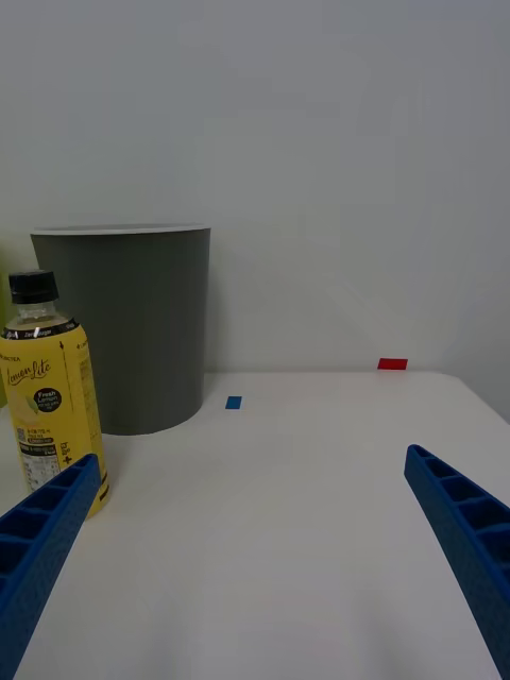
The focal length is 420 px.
Judging from the image, how far is the surface at (116, 631) from the gray bin near (133, 325), in millimeters? No need to be exact. about 265 millimeters
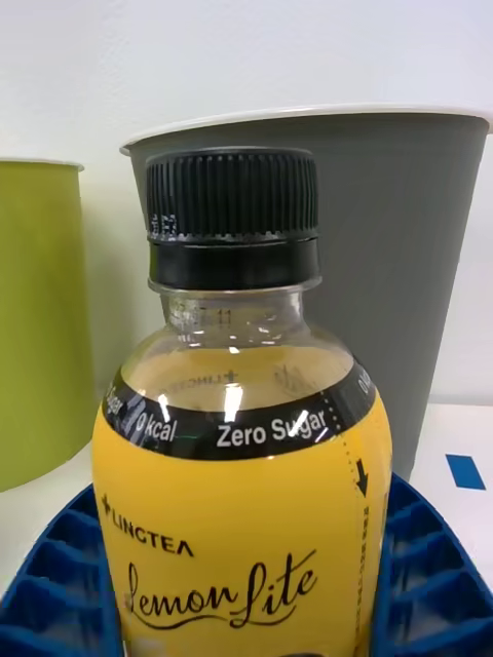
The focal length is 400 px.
Judging from the image, how far is the surface at (107, 281) from the gray bin near (411, 256), in millimeters? No need to be exact. about 314 millimeters
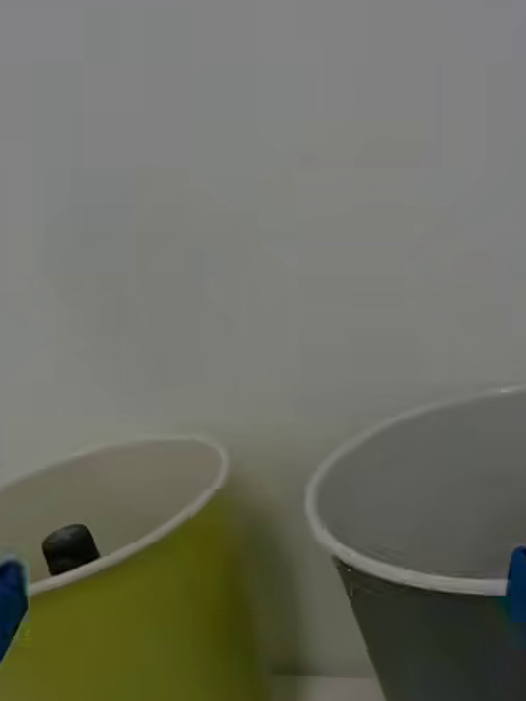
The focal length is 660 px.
Judging from the image, how far is the surface at (174, 22) from the light green bin near (146, 685), in millimeters? No need to be exact. about 375 millimeters
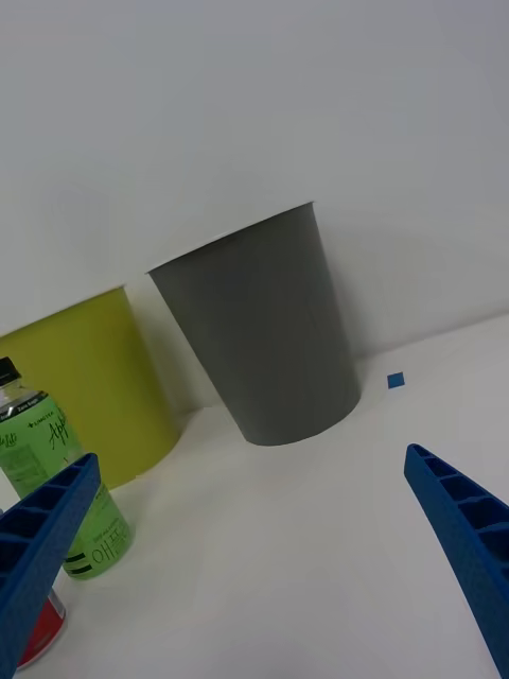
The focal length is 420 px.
Judging from the image, how far is the gray bin near (265, 330) from the light green bin near (94, 370), in millimeters? No need to be exact. about 222 millimeters
